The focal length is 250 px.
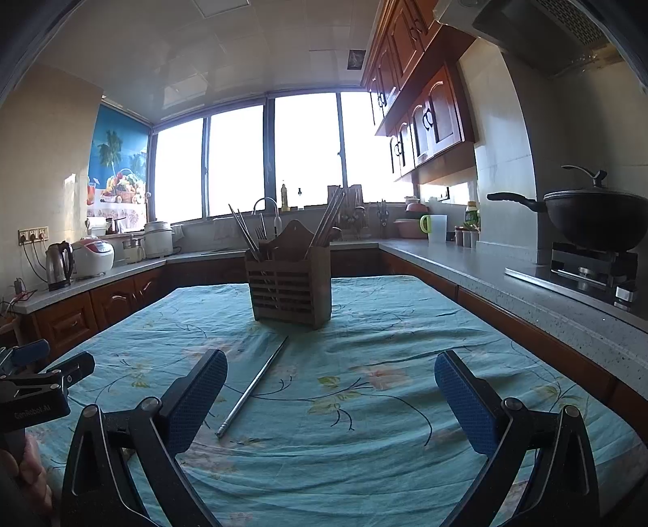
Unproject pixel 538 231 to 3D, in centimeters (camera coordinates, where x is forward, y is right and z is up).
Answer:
(54.0, 62.3, 13.9)

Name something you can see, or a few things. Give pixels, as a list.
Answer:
- wok (595, 214)

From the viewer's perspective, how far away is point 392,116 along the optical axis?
145.7cm

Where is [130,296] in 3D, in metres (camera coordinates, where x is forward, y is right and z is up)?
(1.082, -1.124, -0.103)

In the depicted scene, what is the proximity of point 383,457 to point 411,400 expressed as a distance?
3.06 inches

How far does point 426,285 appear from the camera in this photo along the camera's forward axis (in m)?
0.636

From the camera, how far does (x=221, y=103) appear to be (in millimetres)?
1880

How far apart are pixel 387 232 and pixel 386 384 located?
5.540 feet

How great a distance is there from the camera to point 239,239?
1.972 m

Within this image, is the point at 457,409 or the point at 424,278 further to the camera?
the point at 424,278

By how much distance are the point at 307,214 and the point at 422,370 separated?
1812 millimetres

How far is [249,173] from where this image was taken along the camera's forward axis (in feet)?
6.816

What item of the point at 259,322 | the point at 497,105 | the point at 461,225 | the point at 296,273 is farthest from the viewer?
the point at 461,225

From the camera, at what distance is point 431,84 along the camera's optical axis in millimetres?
904

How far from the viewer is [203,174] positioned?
2039mm

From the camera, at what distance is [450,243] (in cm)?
126.6

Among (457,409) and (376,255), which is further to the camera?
(376,255)

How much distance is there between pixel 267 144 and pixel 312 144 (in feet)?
1.390
